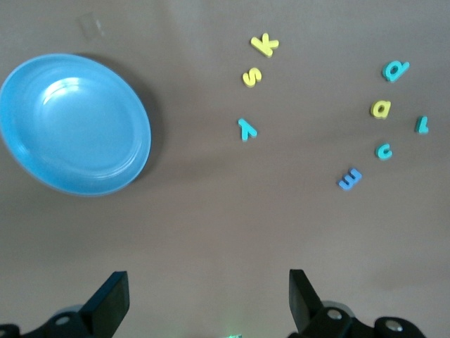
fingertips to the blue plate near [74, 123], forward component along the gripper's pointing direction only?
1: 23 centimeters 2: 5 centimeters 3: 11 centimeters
1
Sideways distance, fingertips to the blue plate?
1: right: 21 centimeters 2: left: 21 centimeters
2
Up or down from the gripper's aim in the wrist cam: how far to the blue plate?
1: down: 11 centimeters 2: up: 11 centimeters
2
